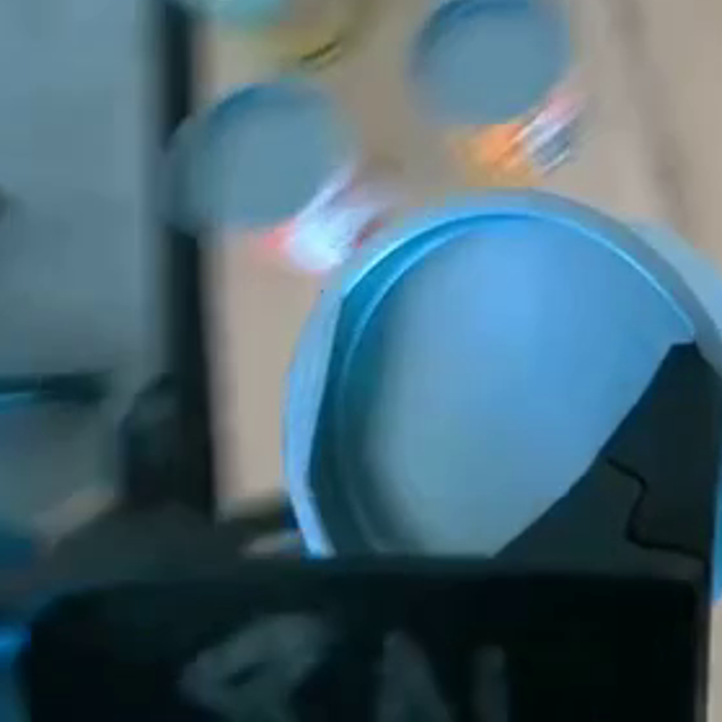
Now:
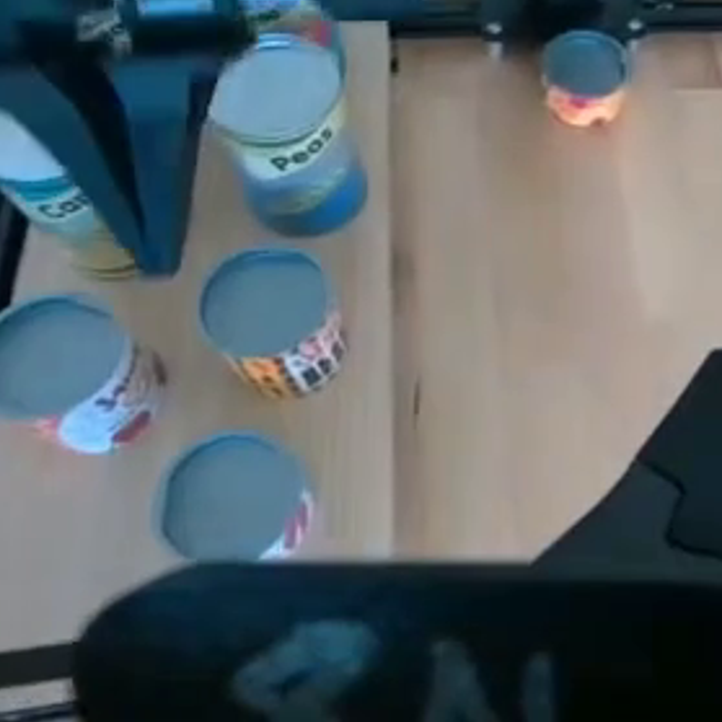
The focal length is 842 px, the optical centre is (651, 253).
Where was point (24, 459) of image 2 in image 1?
[264, 281]
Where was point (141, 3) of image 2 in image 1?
out of view
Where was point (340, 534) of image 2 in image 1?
hidden
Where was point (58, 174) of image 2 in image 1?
out of view
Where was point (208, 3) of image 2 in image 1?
out of view
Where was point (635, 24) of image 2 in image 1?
out of view
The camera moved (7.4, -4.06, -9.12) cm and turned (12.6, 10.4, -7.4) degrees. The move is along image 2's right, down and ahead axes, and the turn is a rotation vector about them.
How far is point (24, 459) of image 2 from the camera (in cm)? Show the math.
In image 1: (264, 281)
Lens distortion: too large to triangulate
Depth by eye ≈ 41.5 cm
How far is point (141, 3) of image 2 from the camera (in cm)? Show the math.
In image 1: out of view, so can't triangulate
Depth by eye ≈ 22.1 cm
